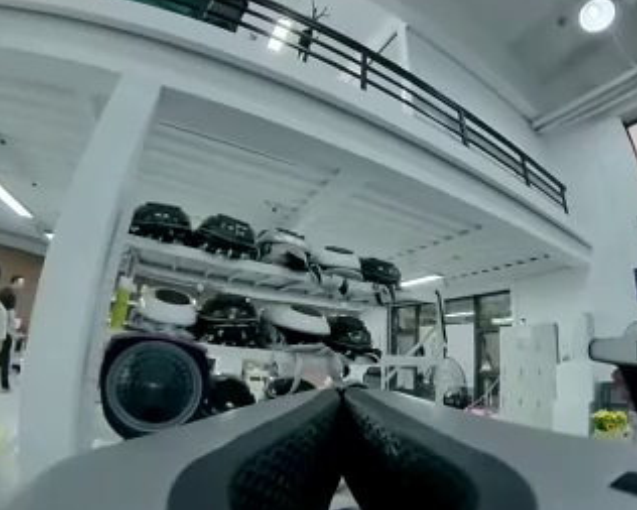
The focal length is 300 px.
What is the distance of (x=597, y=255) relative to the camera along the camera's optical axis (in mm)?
3612

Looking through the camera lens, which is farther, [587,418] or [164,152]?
[587,418]

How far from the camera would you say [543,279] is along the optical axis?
4.36 m

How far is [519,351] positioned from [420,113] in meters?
3.92

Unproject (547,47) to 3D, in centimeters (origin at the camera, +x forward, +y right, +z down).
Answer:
(367.3, 375.9, -345.2)

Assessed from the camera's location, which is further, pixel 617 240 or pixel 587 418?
pixel 617 240

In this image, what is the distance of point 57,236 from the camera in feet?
3.41

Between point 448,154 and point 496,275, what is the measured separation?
12.750 feet

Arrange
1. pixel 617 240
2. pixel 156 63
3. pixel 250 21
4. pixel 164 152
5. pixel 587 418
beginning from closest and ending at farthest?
pixel 156 63, pixel 250 21, pixel 164 152, pixel 587 418, pixel 617 240

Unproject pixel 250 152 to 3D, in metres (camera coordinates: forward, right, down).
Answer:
(2.378, -0.553, -0.832)

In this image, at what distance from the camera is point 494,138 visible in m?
3.25

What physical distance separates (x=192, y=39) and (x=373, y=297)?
5.899 feet

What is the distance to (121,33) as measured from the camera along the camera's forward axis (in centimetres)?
129.3

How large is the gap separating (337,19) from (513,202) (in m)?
3.20

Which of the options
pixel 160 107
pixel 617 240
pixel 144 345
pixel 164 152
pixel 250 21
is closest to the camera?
pixel 144 345

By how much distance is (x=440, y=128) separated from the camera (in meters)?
2.78

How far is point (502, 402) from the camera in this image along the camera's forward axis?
413.6cm

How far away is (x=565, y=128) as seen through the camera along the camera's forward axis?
4375mm

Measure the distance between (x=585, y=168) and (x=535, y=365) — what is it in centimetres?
338.3

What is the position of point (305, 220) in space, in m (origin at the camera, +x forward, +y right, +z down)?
(3.173, -0.139, -0.359)

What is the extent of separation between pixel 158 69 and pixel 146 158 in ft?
4.55

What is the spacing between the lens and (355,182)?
94.87 inches
